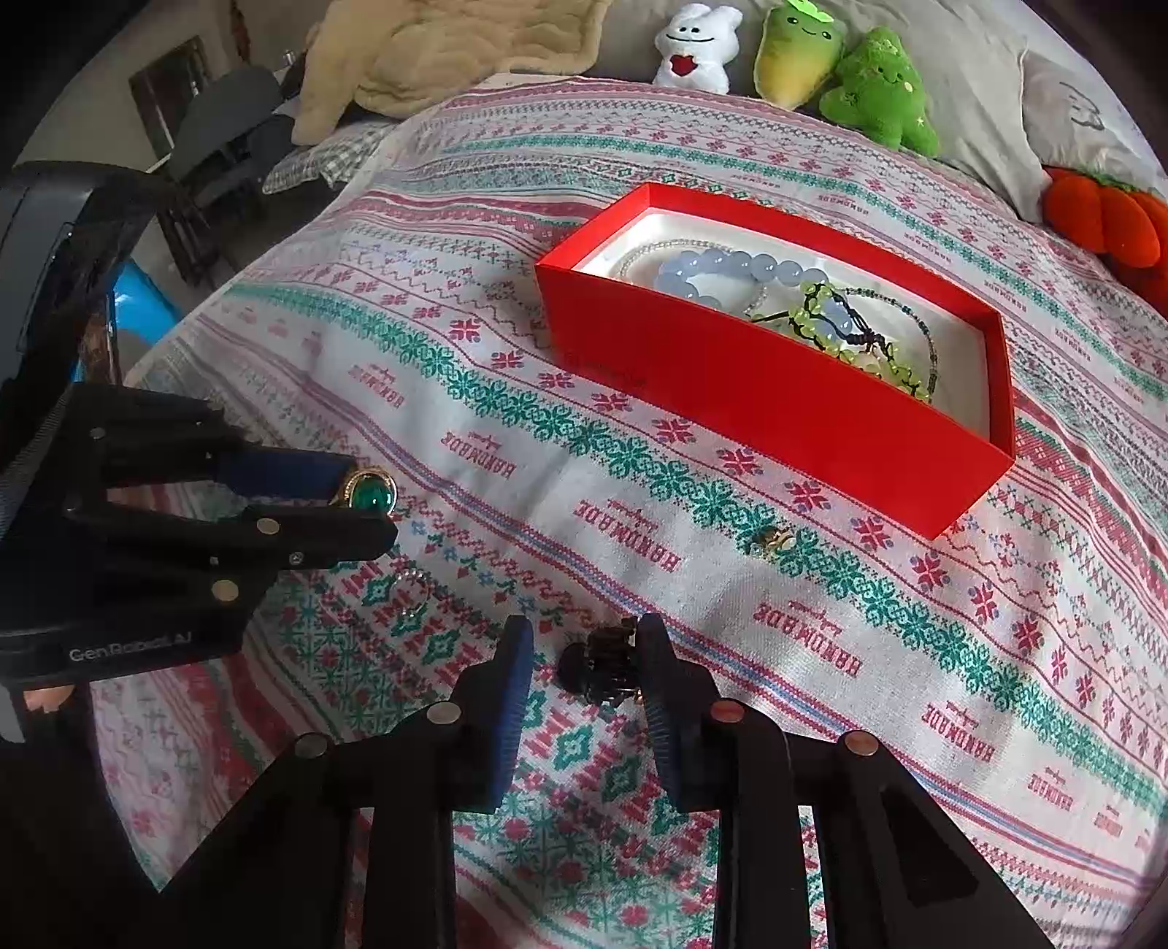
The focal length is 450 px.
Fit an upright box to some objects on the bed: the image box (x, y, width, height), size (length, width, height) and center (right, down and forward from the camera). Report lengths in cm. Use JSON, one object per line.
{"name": "red box", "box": [536, 184, 479, 355], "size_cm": [19.0, 11.0, 5.2], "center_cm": [8.8, -6.2, 16.3]}

